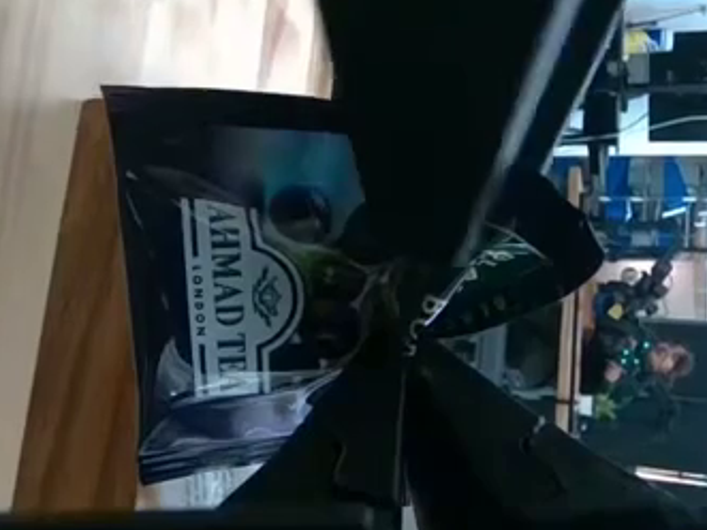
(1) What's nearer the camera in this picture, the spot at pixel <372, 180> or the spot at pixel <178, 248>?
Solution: The spot at pixel <372, 180>.
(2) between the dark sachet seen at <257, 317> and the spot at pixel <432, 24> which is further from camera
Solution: The dark sachet seen at <257, 317>.
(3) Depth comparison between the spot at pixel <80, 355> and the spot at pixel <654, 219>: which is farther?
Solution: The spot at pixel <654, 219>.
